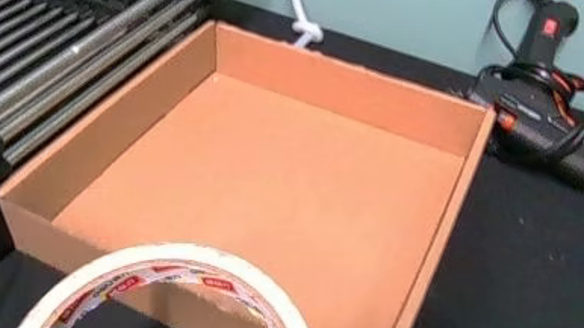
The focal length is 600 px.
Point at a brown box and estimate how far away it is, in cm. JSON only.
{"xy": [323, 170], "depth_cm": 36.2}
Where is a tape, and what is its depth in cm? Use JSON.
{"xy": [192, 265], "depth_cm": 18.8}
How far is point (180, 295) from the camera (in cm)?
25.1
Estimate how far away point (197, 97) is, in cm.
41.0
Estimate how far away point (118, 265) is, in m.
0.186
